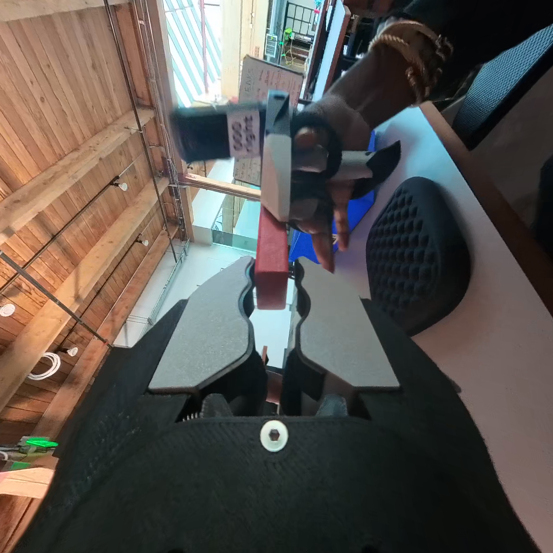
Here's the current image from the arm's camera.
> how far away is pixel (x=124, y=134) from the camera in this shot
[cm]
327 centimetres
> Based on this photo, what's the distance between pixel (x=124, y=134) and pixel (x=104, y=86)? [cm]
59 centimetres
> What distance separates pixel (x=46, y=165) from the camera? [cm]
258 centimetres
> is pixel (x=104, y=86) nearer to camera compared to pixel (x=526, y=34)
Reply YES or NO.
NO
